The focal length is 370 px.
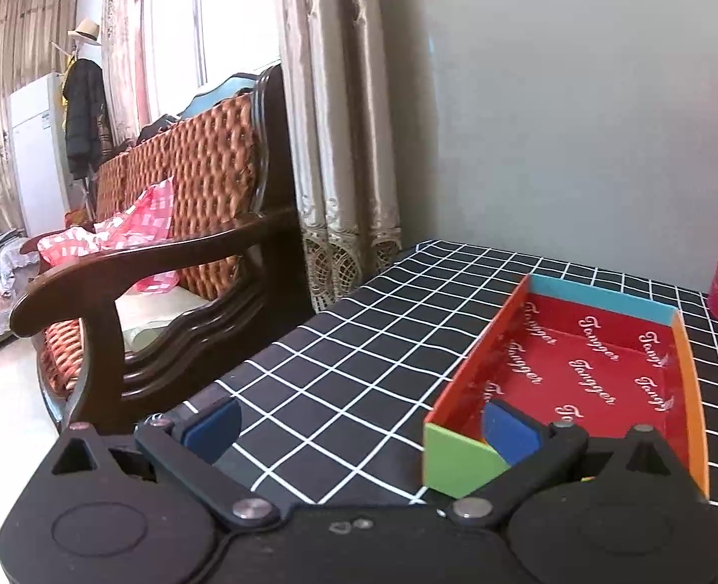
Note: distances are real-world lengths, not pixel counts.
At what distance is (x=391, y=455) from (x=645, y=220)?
0.52 m

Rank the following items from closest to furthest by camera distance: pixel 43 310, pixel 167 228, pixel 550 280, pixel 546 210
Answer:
pixel 550 280 → pixel 43 310 → pixel 546 210 → pixel 167 228

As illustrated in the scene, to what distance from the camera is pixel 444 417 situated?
0.673 ft

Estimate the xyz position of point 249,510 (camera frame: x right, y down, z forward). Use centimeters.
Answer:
(-2.0, 3.8, 5.6)

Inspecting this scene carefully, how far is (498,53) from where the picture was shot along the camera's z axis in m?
0.50

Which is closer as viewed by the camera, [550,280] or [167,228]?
[550,280]

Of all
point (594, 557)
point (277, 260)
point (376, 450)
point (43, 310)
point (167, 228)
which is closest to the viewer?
point (594, 557)

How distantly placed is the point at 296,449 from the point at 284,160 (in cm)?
62.4

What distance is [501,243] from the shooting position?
24.39 inches

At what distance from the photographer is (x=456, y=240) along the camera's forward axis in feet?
2.21

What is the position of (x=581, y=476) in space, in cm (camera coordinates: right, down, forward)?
(5.7, 4.6, 7.4)

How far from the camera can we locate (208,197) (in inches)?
32.38

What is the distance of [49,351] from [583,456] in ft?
3.14

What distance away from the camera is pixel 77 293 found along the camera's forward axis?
0.43 metres

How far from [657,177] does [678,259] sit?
5.18 inches

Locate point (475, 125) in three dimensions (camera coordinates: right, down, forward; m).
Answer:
(0.196, -0.287, 0.573)

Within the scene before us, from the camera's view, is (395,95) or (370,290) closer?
(370,290)

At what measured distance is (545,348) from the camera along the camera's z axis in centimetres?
32.4

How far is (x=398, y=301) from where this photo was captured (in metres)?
0.45

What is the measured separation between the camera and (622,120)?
41.4 cm

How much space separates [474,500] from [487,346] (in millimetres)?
217

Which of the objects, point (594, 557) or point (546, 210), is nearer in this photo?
point (594, 557)

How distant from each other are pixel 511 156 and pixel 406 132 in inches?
8.20
